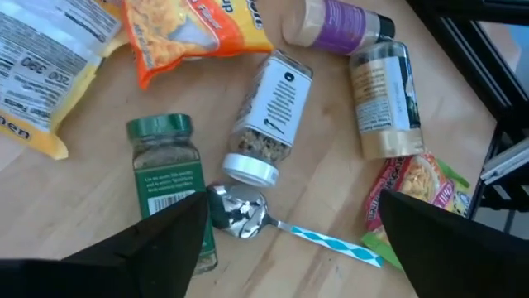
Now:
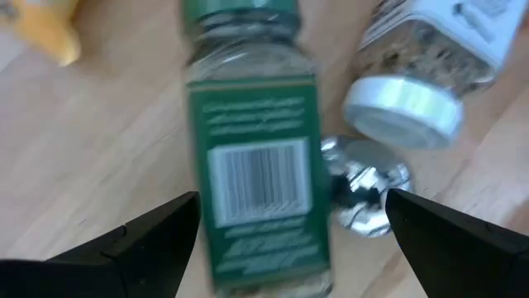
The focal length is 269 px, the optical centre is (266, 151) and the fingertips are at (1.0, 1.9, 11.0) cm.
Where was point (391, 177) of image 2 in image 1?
[257, 203]
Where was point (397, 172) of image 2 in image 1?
[261, 200]
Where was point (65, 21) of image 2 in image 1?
[57, 136]
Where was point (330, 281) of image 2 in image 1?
[216, 259]
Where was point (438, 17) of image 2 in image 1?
[257, 125]
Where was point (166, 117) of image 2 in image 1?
[119, 182]
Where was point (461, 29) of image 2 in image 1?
[269, 129]
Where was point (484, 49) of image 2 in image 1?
[282, 137]
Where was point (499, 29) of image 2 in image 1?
[288, 128]
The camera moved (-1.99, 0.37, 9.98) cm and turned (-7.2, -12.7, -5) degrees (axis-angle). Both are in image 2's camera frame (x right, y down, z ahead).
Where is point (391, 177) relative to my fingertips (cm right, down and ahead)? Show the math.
Same point in image 1: (257, 203)
Lens distortion: small
Without the rotation = (257, 203) rotated by (7.2, 12.7, 5) degrees = (314, 171)
Shift in x = 314 - 391 = -77 px
Pixels from centre = 314 - 266 = 48 px
Depth = (focal length × move right - pixels from centre × move ahead) / shift = (269 × (-1.99) - 48 × 9.98) / (-77) = (-535.31 - 479.04) / (-77) = -1014.35 / (-77) = 13.2 cm
Right of the camera = (x - centre x) × depth / focal length = (391 - 266) × 13.2 / 269 = 6.1 cm
Down from the camera = (y - centre y) × depth / focal length = (177 - 151) × 13.2 / 269 = 1.3 cm
From the fingertips = (right, down, depth) - fingertips = (6.1, 1.3, 13.2) - (1.0, 1.9, 11.0) = (5.1, -0.6, 2.2) cm
Would the fingertips close on that exact spot? no
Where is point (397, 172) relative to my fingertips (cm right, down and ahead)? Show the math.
Same point in image 1: (261, 200)
Lens distortion: small
Without the rotation = (261, 200) rotated by (7.2, 12.7, 5) degrees = (318, 168)
Shift in x = 318 - 397 = -79 px
Pixels from centre = 318 - 266 = 52 px
Depth = (focal length × move right - pixels from centre × move ahead) / shift = (269 × (-1.99) - 52 × 9.98) / (-79) = (-535.31 - 518.96) / (-79) = -1054.27 / (-79) = 13.3 cm
Right of the camera = (x - centre x) × depth / focal length = (397 - 266) × 13.3 / 269 = 6.5 cm
Down from the camera = (y - centre y) × depth / focal length = (172 - 151) × 13.3 / 269 = 1.0 cm
From the fingertips = (right, down, depth) - fingertips = (6.5, 1.0, 13.3) - (1.0, 1.9, 11.0) = (5.5, -0.9, 2.3) cm
Would the fingertips close on that exact spot? no
